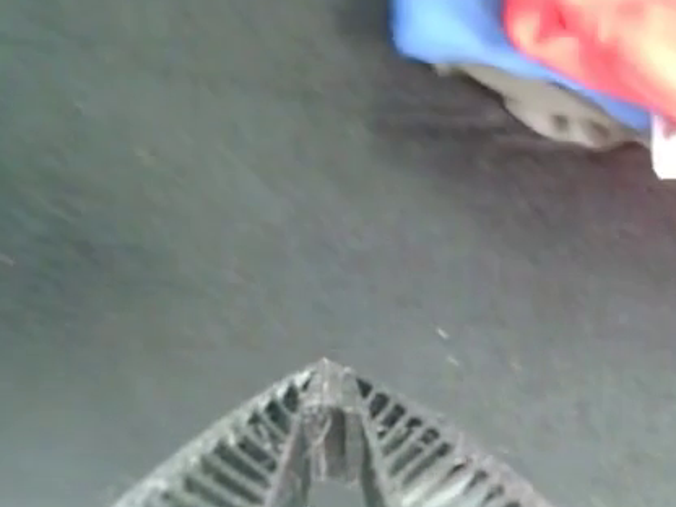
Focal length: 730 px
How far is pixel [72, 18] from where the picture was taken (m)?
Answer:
0.233 m
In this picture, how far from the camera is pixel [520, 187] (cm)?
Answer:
24.3 cm
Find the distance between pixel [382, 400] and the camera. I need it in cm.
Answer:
11.8 cm
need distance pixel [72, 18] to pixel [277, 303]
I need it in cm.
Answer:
10.7 cm
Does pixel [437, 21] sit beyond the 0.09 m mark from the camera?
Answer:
yes
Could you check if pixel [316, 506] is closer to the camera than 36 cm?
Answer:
yes
